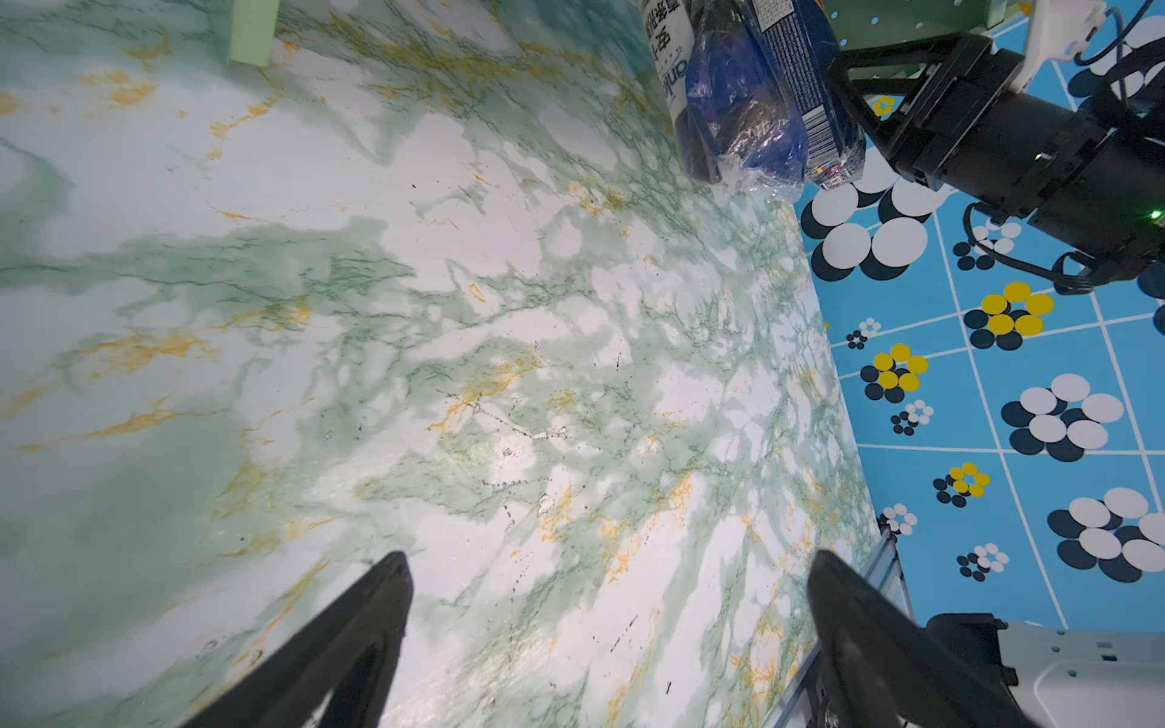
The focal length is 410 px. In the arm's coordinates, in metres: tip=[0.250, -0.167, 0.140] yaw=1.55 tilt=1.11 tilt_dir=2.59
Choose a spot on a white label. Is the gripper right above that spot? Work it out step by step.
White label: pixel (673, 69)
Spot straight below the gripper: (394, 555)
Gap right in the image ~ 0.026 m
Gap up in the image ~ 0.177 m
Image right, in the arm's axes = (cos(yaw), sin(yaw)) = (cos(1.55), sin(1.55)) = (0.021, 1.000)
Image up, in the arm's axes = (-sin(yaw), cos(yaw)) = (-1.000, 0.021)
Move = gap right * image right + gap up * image up = 0.026 * (0.021, 1.000) + 0.177 * (-1.000, 0.021) = (-0.176, 0.030) m
New position = tip + move = (0.250, -0.167) + (-0.176, 0.030) = (0.074, -0.137) m
Distance to move = sqrt((-0.176)**2 + 0.030**2) = 0.179 m
Lined up (within 0.02 m)? 0.179 >= 0.02, so no
